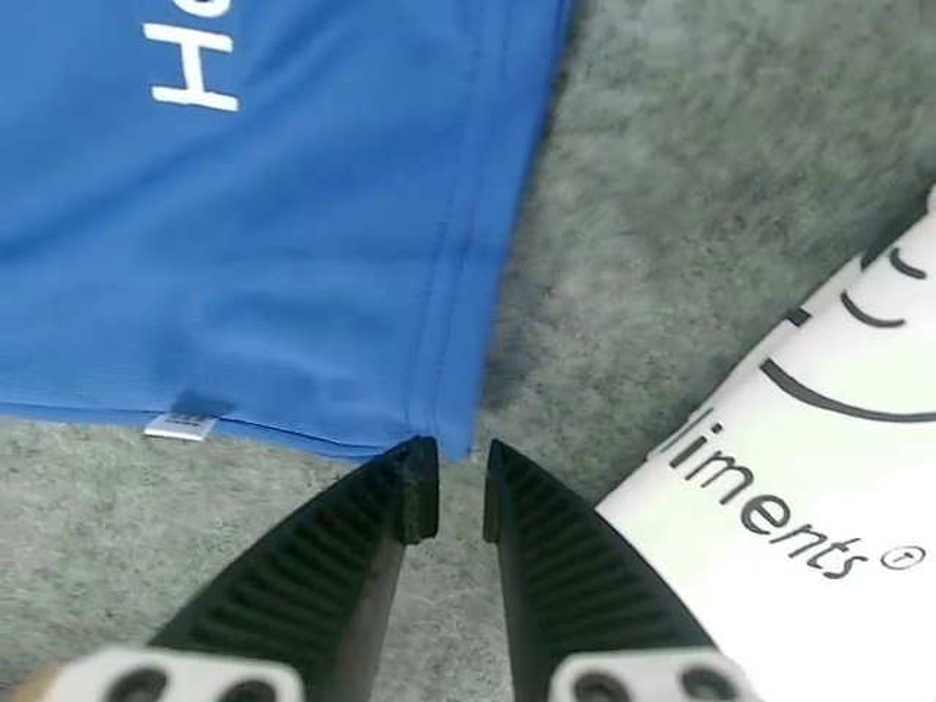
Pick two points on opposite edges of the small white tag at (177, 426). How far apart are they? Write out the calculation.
True size ≈ 1.8 cm
Edge pixels: (150, 423), (210, 430)
Apparent size = √((210 − 150)² + (430 − 423)²) = 60 px
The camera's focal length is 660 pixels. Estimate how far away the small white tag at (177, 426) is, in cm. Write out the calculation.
Depth = focal length × true size / apparent size = 660 × 1.8 / 60 = 19.8 cm
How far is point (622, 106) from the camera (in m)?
0.161
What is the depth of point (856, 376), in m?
0.170
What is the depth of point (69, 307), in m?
0.188
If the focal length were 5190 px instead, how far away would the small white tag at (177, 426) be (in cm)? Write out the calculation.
Depth = focal length × true size / apparent size = 5190 × 1.8 / 60 = 155.7 cm
